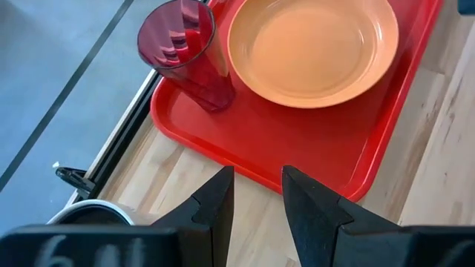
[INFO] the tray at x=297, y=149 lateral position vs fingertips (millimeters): right 73
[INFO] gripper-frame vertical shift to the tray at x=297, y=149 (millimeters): down 83
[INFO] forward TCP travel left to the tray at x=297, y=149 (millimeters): 225
